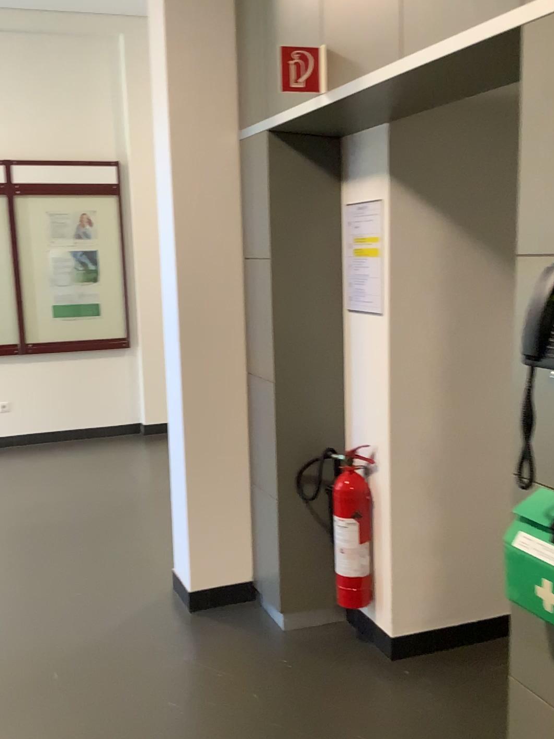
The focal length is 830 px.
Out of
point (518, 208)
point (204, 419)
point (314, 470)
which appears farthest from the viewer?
point (204, 419)

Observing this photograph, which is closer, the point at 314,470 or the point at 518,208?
the point at 518,208

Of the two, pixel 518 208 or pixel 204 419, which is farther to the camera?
pixel 204 419

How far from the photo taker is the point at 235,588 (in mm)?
3807

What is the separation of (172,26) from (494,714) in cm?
293

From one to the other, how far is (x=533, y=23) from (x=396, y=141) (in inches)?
48.0

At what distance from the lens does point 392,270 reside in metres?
3.06

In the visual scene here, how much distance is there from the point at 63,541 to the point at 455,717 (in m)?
2.56

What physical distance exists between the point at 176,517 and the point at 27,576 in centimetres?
92

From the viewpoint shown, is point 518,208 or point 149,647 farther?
point 149,647

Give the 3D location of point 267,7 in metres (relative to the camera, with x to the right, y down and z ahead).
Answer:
(-0.04, -1.39, 3.22)

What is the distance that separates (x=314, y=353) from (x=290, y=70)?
1137 millimetres

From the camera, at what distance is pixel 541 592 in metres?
1.70

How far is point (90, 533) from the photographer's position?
4795 millimetres

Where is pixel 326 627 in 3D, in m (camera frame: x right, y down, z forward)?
(0.21, 1.11, 3.56)

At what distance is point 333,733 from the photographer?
2.80 m

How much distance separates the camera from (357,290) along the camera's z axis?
3.39 meters

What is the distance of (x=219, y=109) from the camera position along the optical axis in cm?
354

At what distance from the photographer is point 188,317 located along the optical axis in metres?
3.73

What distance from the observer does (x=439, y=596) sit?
336 cm

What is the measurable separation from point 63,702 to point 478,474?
1800 mm

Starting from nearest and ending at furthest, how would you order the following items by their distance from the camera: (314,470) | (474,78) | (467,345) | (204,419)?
(474,78)
(467,345)
(314,470)
(204,419)

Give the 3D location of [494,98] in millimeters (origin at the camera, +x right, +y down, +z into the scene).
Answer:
(776, -969, 3013)
